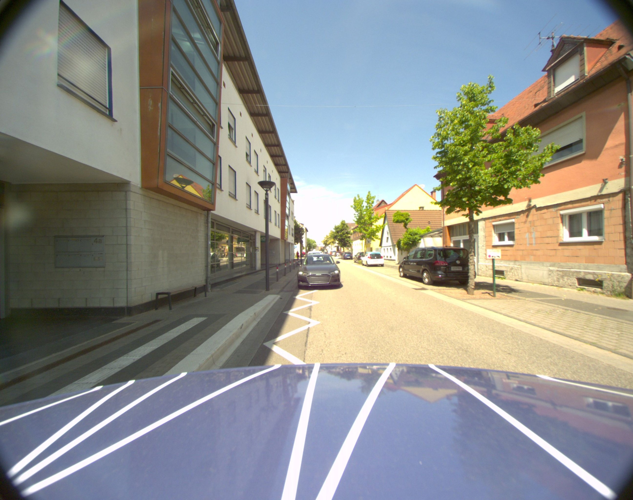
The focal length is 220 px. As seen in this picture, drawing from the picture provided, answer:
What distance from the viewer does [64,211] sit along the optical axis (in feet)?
16.1

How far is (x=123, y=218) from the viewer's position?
4.91 m

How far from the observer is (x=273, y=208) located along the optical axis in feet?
69.1

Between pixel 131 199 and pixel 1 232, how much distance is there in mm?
2839

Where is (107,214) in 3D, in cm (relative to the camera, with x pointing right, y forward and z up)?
(-465, 492, 83)

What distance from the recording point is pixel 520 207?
10.1 meters

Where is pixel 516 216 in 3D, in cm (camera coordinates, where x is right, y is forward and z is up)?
(919, 1026, 167)

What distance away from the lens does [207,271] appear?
811 centimetres

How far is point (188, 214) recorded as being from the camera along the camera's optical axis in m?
7.31

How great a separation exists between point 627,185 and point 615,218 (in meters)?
0.98

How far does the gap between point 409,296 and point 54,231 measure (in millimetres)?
9660

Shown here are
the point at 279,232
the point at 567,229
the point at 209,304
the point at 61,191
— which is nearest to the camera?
the point at 61,191

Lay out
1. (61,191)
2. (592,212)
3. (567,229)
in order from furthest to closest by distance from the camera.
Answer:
(567,229) > (592,212) > (61,191)

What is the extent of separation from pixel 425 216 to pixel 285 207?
17740mm

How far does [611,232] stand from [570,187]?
80.7 inches

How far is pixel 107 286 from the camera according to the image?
4.91m

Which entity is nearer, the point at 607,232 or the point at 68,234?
the point at 68,234

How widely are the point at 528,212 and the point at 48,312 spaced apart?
16.2m

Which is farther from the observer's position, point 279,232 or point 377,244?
point 377,244

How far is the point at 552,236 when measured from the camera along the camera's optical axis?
8769 millimetres

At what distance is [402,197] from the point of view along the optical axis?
117ft

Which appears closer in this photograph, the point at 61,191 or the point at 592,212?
the point at 61,191

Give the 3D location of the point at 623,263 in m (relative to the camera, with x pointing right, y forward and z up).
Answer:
(9.30, 6.77, -0.33)
